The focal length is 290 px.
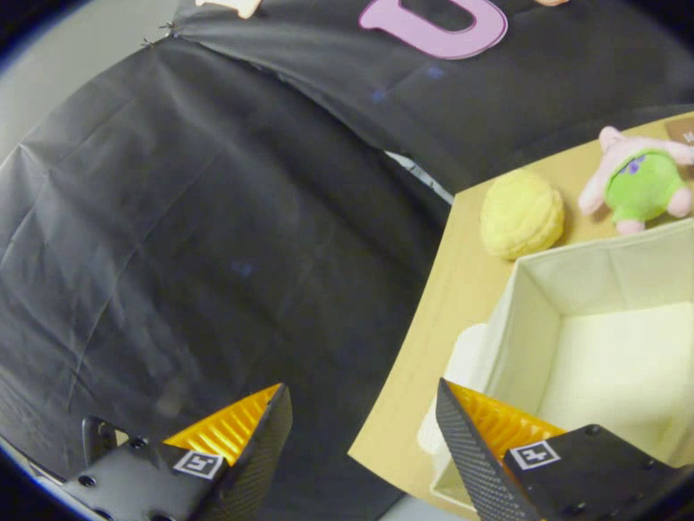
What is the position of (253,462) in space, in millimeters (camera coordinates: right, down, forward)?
(-33, 76, 72)

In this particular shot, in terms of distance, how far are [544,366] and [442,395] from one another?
242 millimetres

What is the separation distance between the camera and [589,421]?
0.643ft

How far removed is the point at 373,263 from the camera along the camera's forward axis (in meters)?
0.748

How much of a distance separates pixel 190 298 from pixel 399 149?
728 millimetres

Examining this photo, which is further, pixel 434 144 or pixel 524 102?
pixel 434 144

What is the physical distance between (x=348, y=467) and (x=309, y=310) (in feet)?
1.751

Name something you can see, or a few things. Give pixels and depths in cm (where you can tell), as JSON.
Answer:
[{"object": "yellow knitted ball", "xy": [522, 214], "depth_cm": 40.4}, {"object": "black cloth wall", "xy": [188, 237], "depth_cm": 59.3}, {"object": "wooden table", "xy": [438, 316], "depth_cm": 59.0}, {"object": "cream fabric storage box", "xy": [616, 316]}]

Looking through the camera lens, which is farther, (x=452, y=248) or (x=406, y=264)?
(x=406, y=264)

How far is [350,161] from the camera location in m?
0.767

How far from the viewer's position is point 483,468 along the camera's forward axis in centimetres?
6.2

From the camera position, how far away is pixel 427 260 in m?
0.823

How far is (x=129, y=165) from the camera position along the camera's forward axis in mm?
544

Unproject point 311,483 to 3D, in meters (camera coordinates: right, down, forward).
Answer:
(-0.112, 0.690, 0.570)

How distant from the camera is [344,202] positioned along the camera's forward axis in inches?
29.86

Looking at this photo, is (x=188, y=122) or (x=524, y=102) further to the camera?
(x=188, y=122)

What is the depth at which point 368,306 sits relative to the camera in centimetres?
72.7

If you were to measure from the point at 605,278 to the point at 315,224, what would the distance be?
60.3cm
